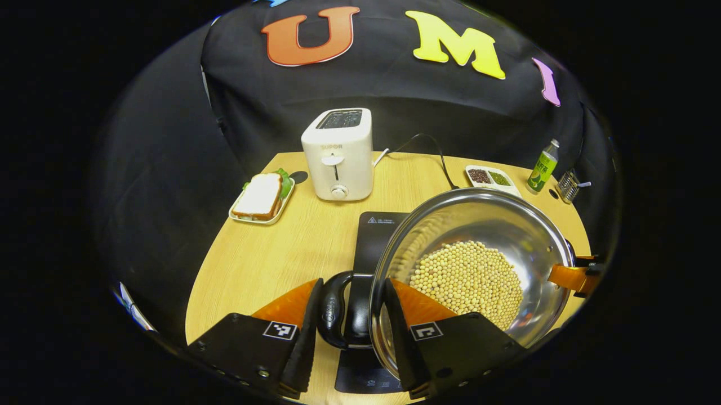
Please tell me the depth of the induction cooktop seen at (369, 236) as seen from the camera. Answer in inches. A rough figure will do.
10 in
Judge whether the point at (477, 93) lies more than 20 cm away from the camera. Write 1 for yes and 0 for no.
1
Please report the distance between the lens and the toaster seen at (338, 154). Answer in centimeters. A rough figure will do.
27 cm
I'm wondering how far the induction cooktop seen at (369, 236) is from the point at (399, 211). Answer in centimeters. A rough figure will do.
12 cm
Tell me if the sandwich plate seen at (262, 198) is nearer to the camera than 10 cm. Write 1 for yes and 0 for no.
0
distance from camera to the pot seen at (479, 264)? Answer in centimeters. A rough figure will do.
18 cm
